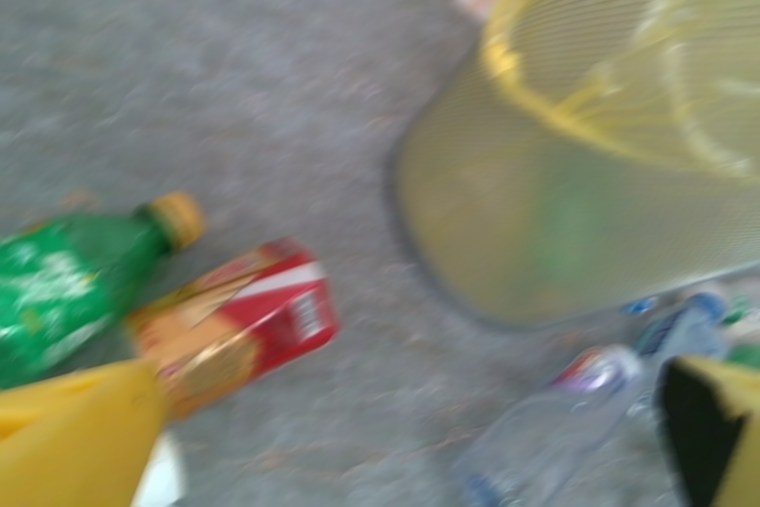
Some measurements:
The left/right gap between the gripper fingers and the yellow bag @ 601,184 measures 3.8 inches right.
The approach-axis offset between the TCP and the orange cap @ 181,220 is 6.5 inches.
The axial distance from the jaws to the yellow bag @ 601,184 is 6.4 inches.
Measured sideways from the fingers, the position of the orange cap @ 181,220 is 4.7 inches left.
